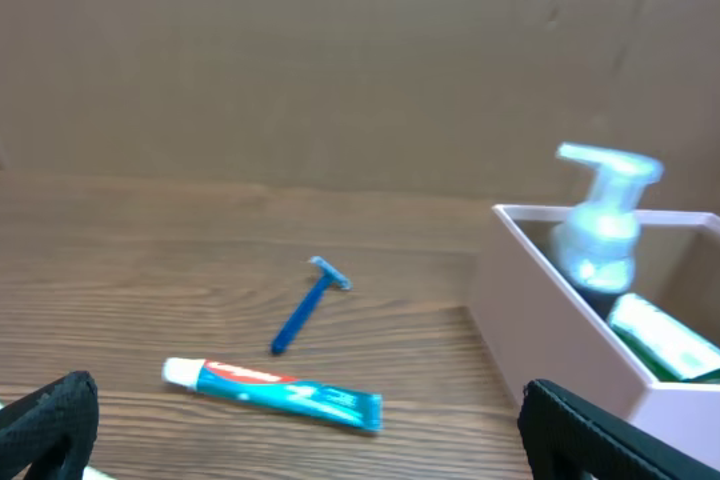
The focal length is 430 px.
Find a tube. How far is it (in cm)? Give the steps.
Position in the image: (327, 402)
Endpoints: (163, 370), (380, 413)
Span in the image = √((380 - 163)² + (413 - 370)²) = 221 px
True span ≈ 14.6 cm
Distance from the camera = focal length × true span / span in the image = 430 × 14.6 / 221 = 28.4 cm
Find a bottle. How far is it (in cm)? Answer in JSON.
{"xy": [594, 239], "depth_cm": 27.0}
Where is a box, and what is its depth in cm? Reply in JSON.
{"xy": [552, 342], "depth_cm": 26.1}
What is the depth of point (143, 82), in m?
0.545
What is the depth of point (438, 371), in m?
0.325
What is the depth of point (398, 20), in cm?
50.6
